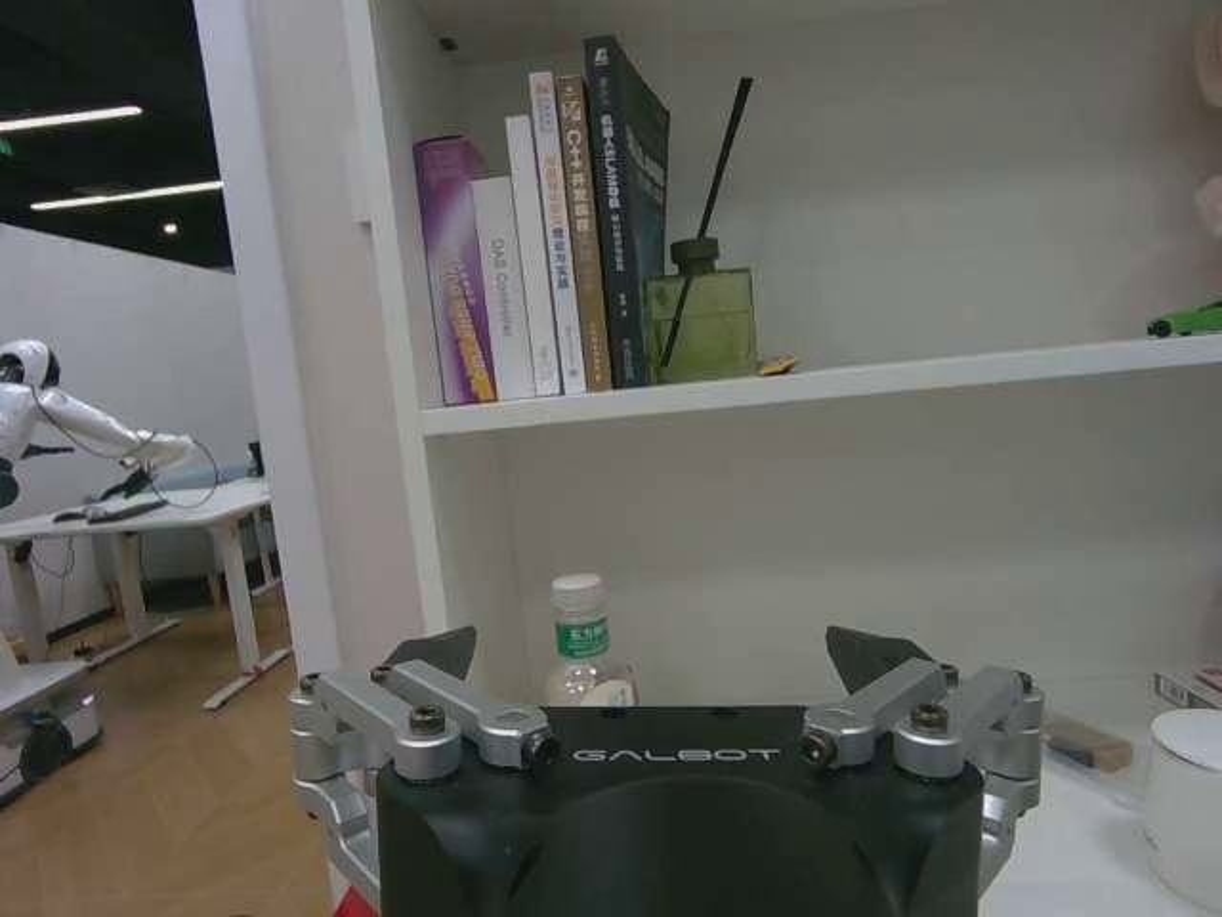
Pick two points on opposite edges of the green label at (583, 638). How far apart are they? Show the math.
Physical size ≈ 3.8 cm
Edge pixels: (558, 641), (608, 636)
Size in pixels = sqrt((608 - 558)^2 + (641 - 636)^2) = 50 px
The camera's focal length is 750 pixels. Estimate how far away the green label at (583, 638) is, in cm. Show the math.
Depth = focal length * physical size / size in pixels = 750 * 3.8 / 50 = 57.0 cm
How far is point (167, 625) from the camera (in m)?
3.898
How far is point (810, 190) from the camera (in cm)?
72.6
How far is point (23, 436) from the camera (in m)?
2.497
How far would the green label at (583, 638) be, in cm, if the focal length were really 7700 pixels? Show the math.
Depth = focal length * physical size / size in pixels = 7700 * 3.8 / 50 = 585.2 cm
